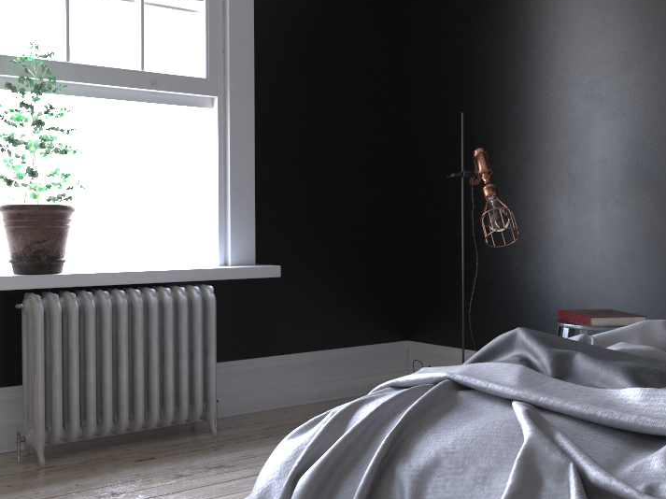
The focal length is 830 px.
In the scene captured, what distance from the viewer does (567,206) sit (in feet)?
16.1

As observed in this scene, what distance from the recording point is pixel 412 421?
219 centimetres

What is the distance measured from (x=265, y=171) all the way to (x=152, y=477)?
2118mm

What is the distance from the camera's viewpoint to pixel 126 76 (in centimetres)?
443

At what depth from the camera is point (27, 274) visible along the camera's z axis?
3.97 m

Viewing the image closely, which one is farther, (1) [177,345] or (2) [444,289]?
(2) [444,289]

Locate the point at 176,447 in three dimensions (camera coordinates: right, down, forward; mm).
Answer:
(-815, 1026, 4268)

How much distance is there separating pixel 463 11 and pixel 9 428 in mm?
3762

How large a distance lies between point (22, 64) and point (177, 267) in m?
1.38

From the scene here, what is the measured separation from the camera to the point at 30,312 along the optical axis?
3.93m

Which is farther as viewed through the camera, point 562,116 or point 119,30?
point 562,116

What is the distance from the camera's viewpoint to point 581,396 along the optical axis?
2.19m

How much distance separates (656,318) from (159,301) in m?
2.63

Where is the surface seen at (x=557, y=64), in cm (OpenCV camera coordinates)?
(131, -108, 493)

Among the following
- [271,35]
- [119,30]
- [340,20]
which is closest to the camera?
[119,30]

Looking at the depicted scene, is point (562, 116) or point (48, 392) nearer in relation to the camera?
point (48, 392)

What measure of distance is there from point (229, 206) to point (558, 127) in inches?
78.0

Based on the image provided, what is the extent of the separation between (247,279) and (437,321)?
1433 millimetres

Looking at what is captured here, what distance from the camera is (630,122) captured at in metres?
4.58

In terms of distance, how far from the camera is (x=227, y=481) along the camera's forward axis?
3.70 metres

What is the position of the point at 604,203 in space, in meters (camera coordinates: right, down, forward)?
(1.51, -0.26, 4.71)

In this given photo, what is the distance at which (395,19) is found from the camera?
581 cm

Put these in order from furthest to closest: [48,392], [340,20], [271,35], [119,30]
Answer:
1. [340,20]
2. [271,35]
3. [119,30]
4. [48,392]
